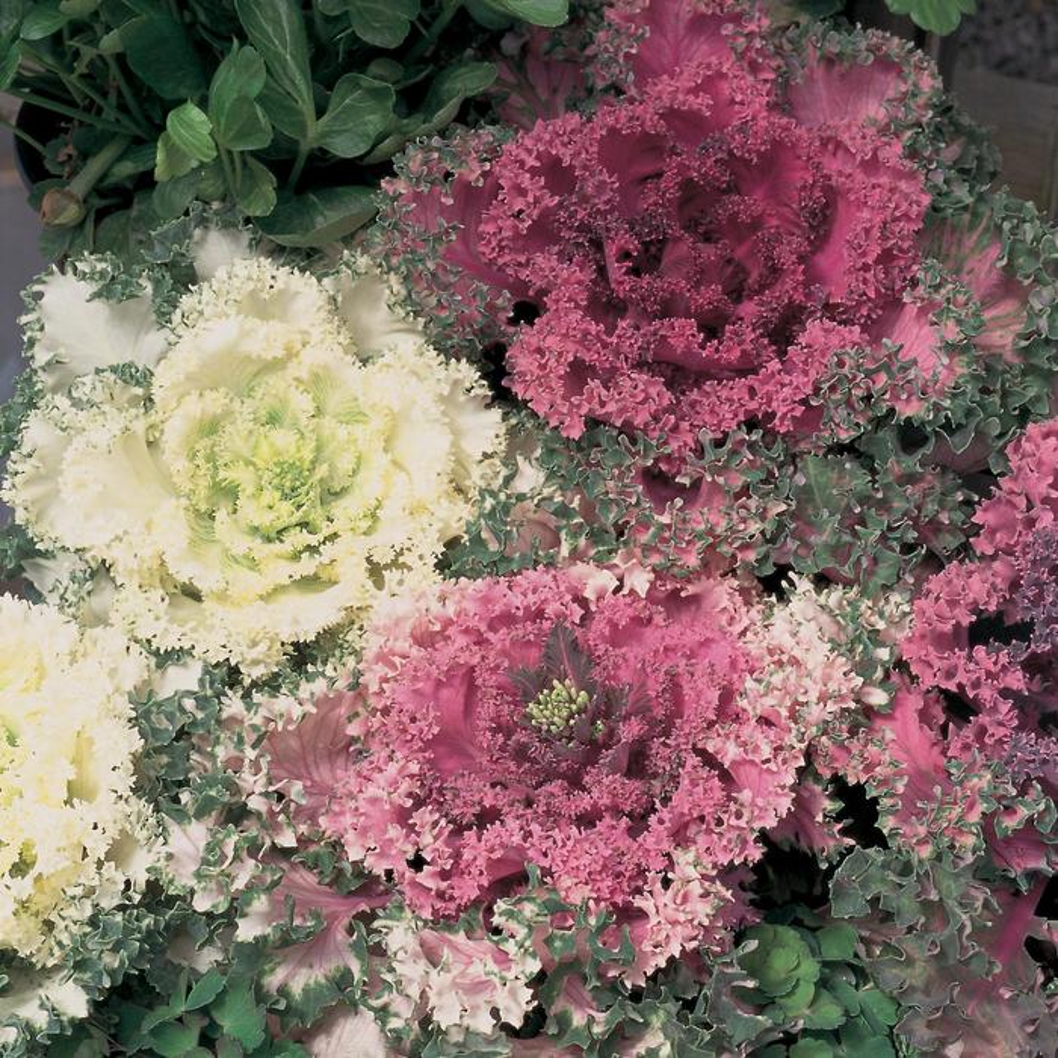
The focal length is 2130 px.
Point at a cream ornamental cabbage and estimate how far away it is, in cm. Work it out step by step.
Location: (260, 463)
Opposite edges: (38, 535), (482, 390)
Size in the image = √((482 - 38)² + (535 - 390)²) = 467 px
Real size ≈ 20.9 cm
Depth = focal length · real size / size in the image = 2130 · 20.9 / 467 = 95.3 cm
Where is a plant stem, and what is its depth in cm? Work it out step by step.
Location: (70, 111)
Opposite edges: (8, 89), (135, 132)
Size in the image = √((135 - 8)² + (132 - 89)²) = 134 px
Real size ≈ 6.7 cm
Depth = focal length · real size / size in the image = 2130 · 6.7 / 134 = 106.5 cm
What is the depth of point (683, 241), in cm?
96.6
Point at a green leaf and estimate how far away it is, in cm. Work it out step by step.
Location: (437, 106)
Opposite edges: (366, 163), (490, 62)
Size in the image = √((490 - 366)² + (163 - 62)²) = 160 px
Real size ≈ 7.7 cm
Depth = focal length · real size / size in the image = 2130 · 7.7 / 160 = 102.5 cm
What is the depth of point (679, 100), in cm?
97.4
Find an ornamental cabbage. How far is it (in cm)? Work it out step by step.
Location: (575, 747)
Opposite edges: (275, 774), (851, 706)
Size in the image = √((851 - 275)² + (774 - 706)²) = 580 px
Real size ≈ 23.9 cm
Depth = focal length · real size / size in the image = 2130 · 23.9 / 580 = 87.8 cm
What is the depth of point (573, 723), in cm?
86.4
